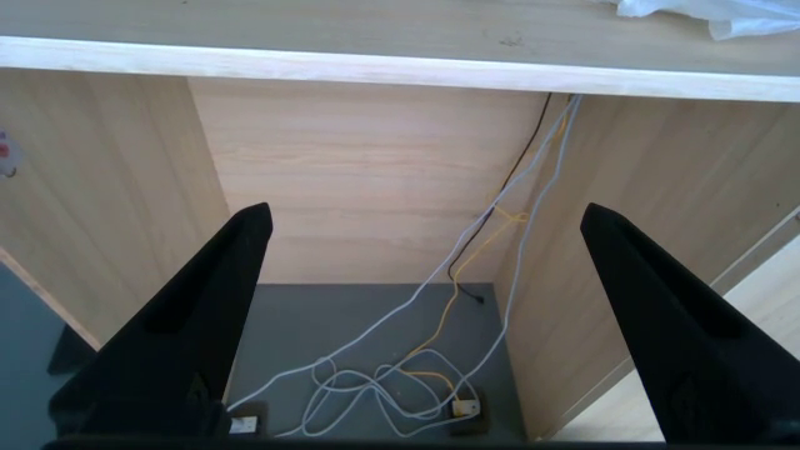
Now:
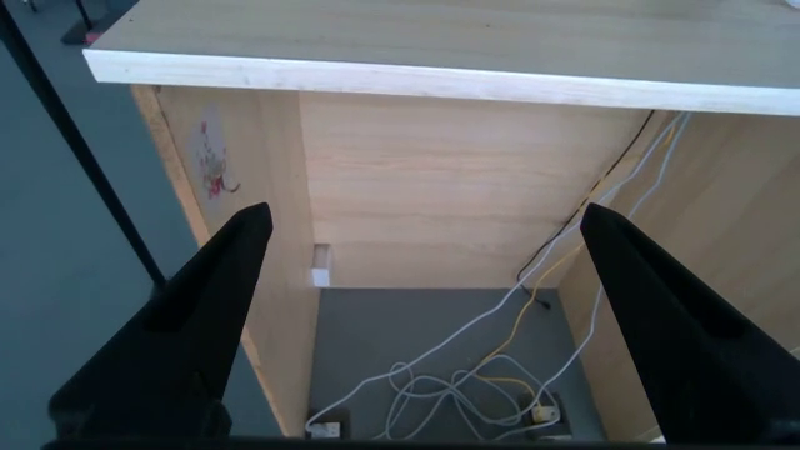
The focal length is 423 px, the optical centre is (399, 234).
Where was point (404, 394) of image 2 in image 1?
[324, 388]
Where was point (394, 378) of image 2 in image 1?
[316, 372]
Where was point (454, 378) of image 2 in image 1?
[377, 372]
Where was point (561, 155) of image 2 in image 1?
[467, 147]
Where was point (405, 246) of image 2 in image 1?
[329, 241]
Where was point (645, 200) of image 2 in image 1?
[547, 192]
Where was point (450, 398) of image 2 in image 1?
[371, 391]
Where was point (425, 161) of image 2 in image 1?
[330, 154]
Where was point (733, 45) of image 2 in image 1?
[395, 14]
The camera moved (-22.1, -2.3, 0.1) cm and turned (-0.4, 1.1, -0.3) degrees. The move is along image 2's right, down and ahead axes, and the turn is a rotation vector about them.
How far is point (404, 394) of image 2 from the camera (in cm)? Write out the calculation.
In image 1: (324, 388)
Lens distortion: small
With the camera's turn undone = (324, 388) rotated by (0.4, -1.1, 0.3) degrees = (315, 385)
Parallax in x = 315 - 404 = -89 px
Pixels from centre = 315 - 399 = -84 px
Depth = (focal length · move right - pixels from centre · move ahead) / parallax = (423 · (-22.1) - (-84) · 0.1) / (-89) = (-9348.3 - (-8.4)) / (-89) = -9339.9 / (-89) = 104.9 cm
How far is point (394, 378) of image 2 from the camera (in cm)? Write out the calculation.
In image 1: (316, 372)
Lens distortion: small
With the camera's turn undone = (316, 372) rotated by (0.4, -1.1, 0.3) degrees = (307, 369)
Parallax in x = 307 - 394 = -87 px
Pixels from centre = 307 - 399 = -92 px
Depth = (focal length · move right - pixels from centre · move ahead) / parallax = (423 · (-22.1) - (-92) · 0.1) / (-87) = (-9348.3 - (-9.2)) / (-87) = -9339.1 / (-87) = 107.3 cm
